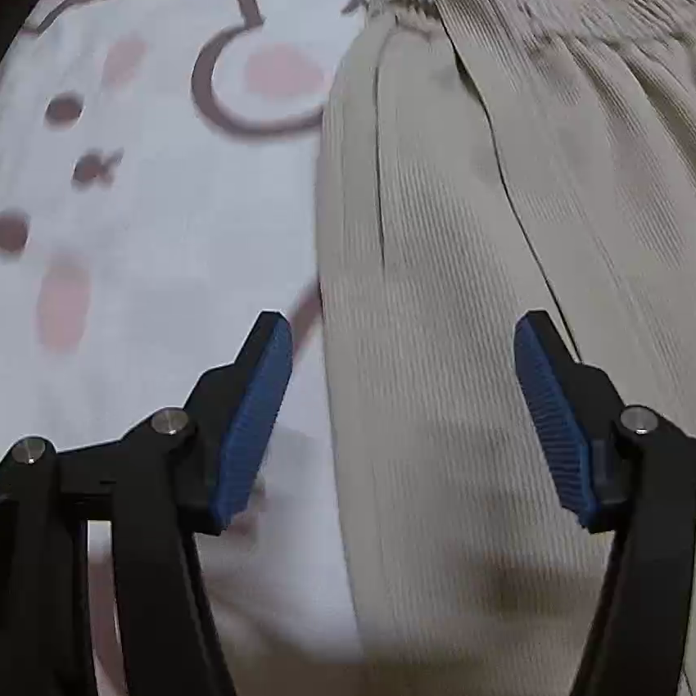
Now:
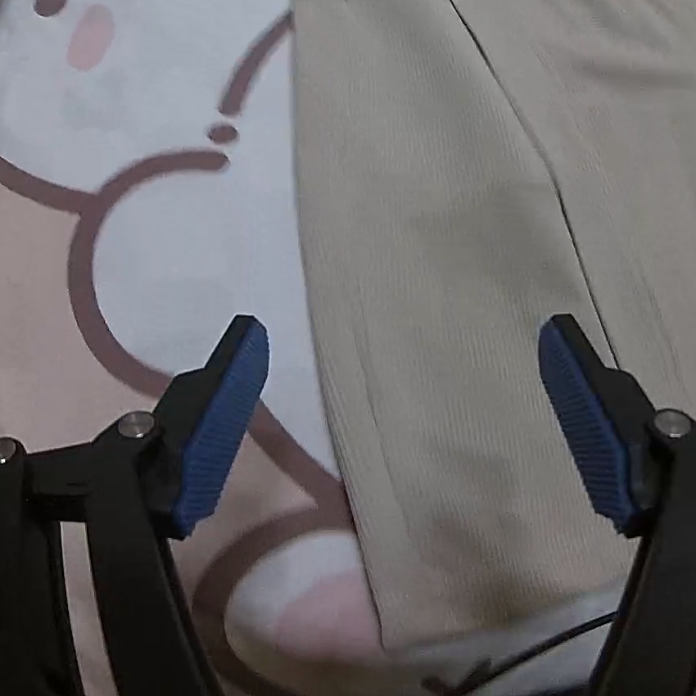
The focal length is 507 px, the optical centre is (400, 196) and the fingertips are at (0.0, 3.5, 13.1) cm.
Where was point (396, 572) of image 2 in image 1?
out of view
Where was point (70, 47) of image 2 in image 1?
[38, 314]
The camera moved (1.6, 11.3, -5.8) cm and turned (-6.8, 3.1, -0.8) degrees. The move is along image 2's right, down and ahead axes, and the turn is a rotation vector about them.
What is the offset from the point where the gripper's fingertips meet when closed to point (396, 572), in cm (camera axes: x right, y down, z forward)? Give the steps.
In image 1: out of view, so can't triangulate
Estimated depth ≈ 15.4 cm
Right of the camera ≈ -0.2 cm
Down from the camera ≈ 14.3 cm
Offset = (right, down, depth) - fingertips = (-0.2, 14.3, 15.4) - (0.0, 3.5, 13.1) = (-0.2, 10.8, 2.3) cm
Between the fingers? no
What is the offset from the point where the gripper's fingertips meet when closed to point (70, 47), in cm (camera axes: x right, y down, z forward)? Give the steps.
In image 1: (38, 314)
Lens distortion: too large to triangulate
Estimated depth ≈ 23.6 cm
Right of the camera ≈ -18.9 cm
Down from the camera ≈ -8.5 cm
Offset = (right, down, depth) - fingertips = (-18.9, -8.5, 23.6) - (0.0, 3.5, 13.1) = (-18.9, -12.0, 10.5) cm
Between the fingers? no
